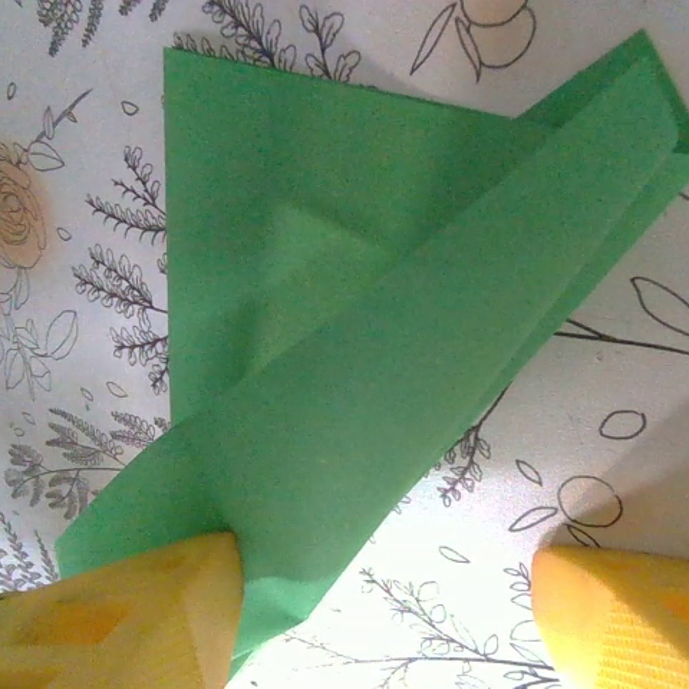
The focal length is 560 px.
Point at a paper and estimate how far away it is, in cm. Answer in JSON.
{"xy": [361, 330], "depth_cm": 8.0}
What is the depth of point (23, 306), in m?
0.140
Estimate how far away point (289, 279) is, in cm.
9.3
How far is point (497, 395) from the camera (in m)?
0.084
